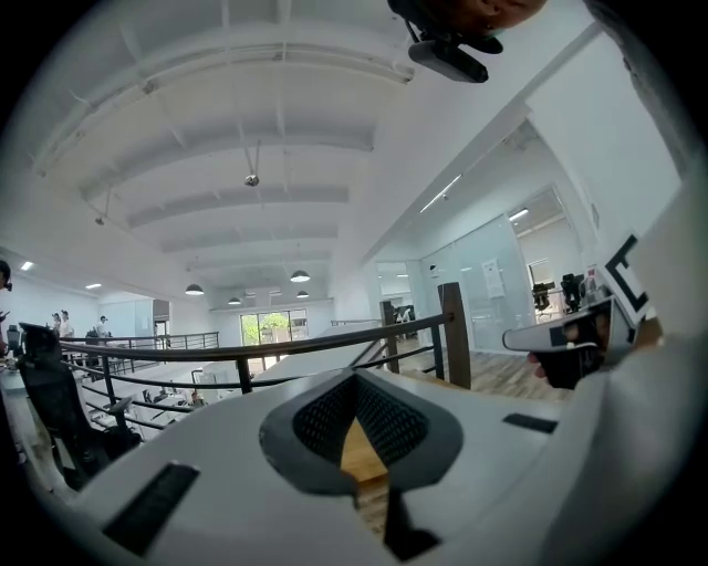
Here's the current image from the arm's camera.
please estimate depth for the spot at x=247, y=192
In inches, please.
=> The camera is 119.3 in from the spot at x=247, y=192.
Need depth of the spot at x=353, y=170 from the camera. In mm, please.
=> Depth: 3071 mm.
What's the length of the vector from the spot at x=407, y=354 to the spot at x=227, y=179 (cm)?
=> approx 414.2 cm
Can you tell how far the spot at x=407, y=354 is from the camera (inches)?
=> Close to 45.8 in.
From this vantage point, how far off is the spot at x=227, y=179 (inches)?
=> Estimated at 99.1 in.
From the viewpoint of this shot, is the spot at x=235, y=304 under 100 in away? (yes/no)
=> no
